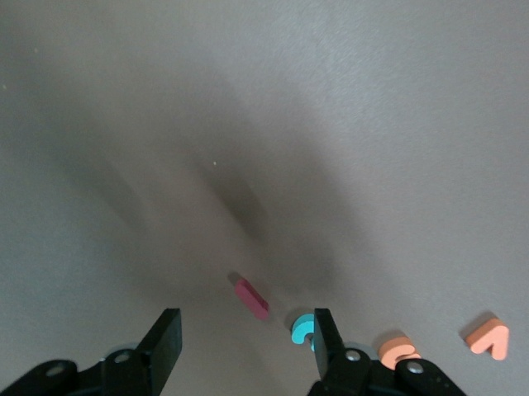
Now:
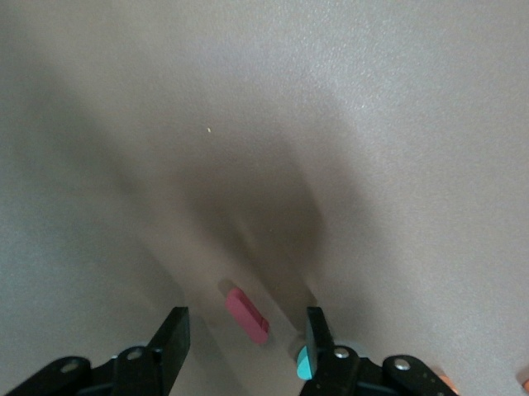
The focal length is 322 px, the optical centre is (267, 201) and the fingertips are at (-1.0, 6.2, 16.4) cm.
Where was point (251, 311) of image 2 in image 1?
[254, 295]
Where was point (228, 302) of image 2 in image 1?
[236, 289]
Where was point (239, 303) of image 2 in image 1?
[244, 289]
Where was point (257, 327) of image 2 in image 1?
[259, 307]
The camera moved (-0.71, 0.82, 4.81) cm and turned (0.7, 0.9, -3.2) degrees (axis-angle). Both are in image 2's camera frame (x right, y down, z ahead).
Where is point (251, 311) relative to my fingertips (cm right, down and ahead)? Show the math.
Same point in image 1: (254, 295)
Lens distortion: small
Corrected for the turn = (254, 295) rotated by (-0.7, -0.9, 3.2) degrees = (244, 298)
Parallax in y = 298 − 311 = -13 px
Pixels from centre = 298 − 201 = 97 px
Depth = (focal length × move down − pixels from centre × move ahead) / parallax = (322 × 0.82 − 97 × 4.81) / (-13) = (264.04 − 466.57) / (-13) = -202.53 / (-13) = 15.6 cm
Right of the camera = (x − centre x) × depth / focal length = (251 − 267) × 15.6 / 322 = -0.8 cm
Down from the camera = (y − centre y) × depth / focal length = (311 − 201) × 15.6 / 322 = 5.3 cm
Offset = (right, down, depth) − fingertips = (-0.8, 5.3, 15.6) − (-1.0, 6.2, 16.4) = (0.2, -0.9, -0.8) cm
Would the fingertips close on that exact spot? yes
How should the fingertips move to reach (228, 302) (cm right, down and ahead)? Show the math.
Same point in image 1: (236, 289)
Lens distortion: small, but there's too little parallax to triangulate reliably
Estimated depth ≈ 14.9 cm
Right of the camera = (x − centre x) × depth / focal length = (228 − 267) × 14.9 / 322 = -1.8 cm
Down from the camera = (y − centre y) × depth / focal length = (302 − 201) × 14.9 / 322 = 4.7 cm
Offset = (right, down, depth) − fingertips = (-1.8, 4.7, 14.9) − (-1.0, 6.2, 16.4) = (-0.8, -1.5, -1.5) cm
Would the fingertips close on that exact spot? maybe
